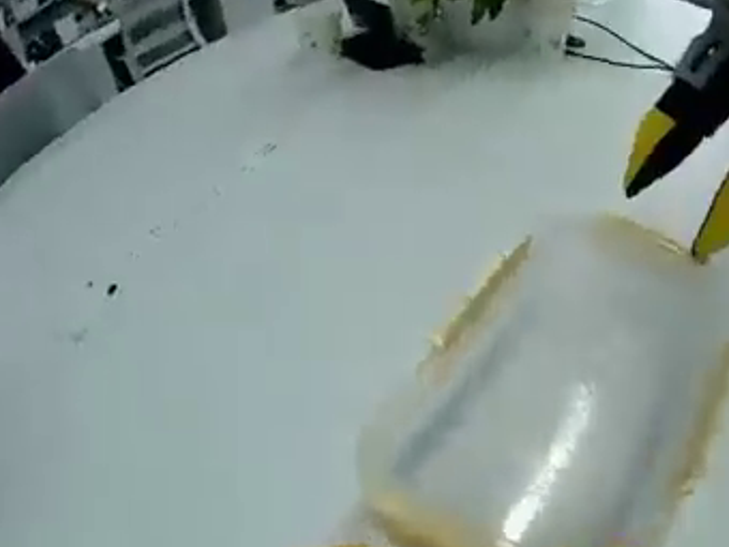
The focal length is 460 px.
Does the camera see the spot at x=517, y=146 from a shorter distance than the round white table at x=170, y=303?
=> No.
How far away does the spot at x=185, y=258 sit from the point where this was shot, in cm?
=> Maybe 34.9 centimetres.
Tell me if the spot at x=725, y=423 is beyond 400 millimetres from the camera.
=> No.
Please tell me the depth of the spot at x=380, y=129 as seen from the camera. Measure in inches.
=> Approximately 17.5 inches.
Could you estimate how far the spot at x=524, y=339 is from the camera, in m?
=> The spot at x=524, y=339 sits about 0.248 metres away.
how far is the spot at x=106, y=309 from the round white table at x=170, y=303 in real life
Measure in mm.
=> About 69 millimetres.
